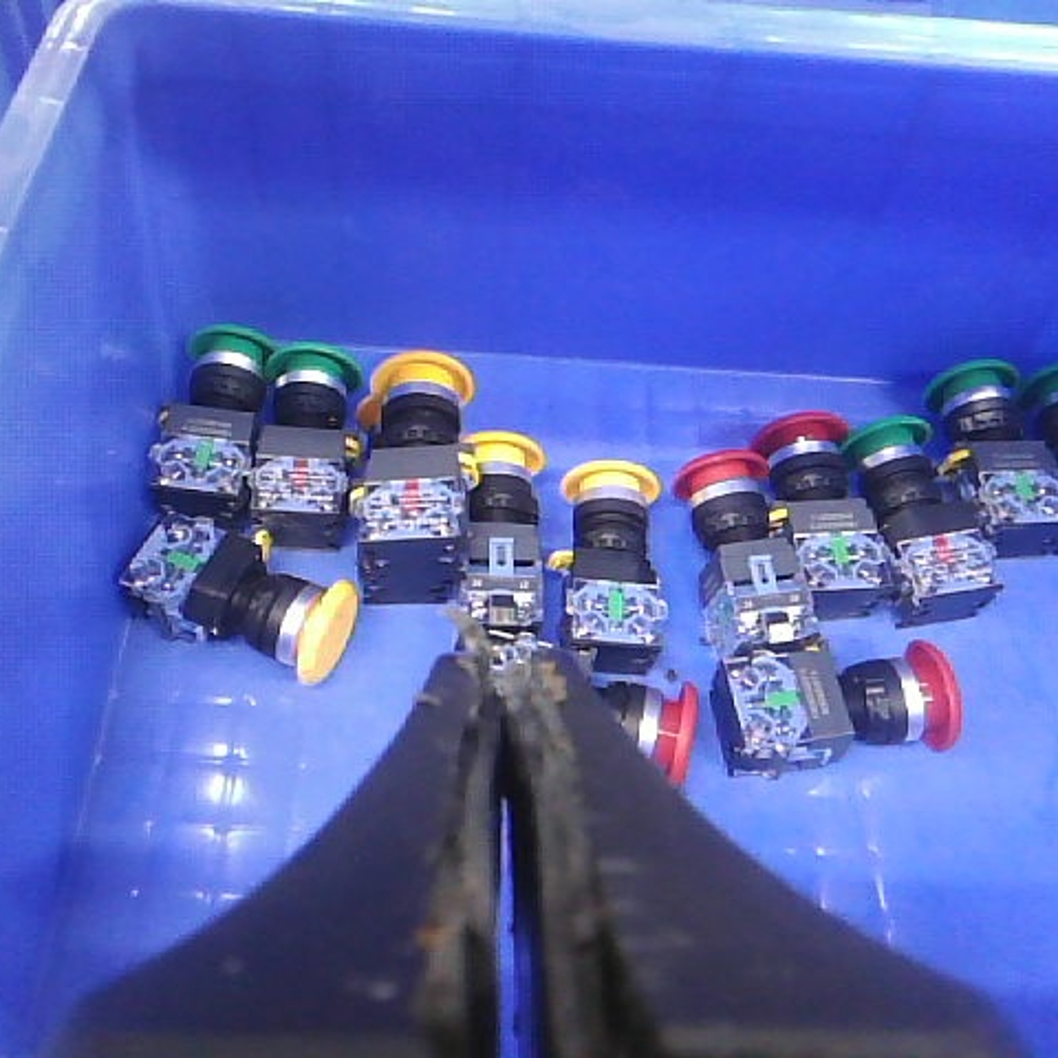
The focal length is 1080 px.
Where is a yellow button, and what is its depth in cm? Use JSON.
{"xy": [327, 629], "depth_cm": 36.9}
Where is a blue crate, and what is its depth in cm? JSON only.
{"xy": [695, 221], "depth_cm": 41.0}
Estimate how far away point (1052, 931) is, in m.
0.355
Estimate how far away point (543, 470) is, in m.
0.448
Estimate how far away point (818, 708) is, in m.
0.367
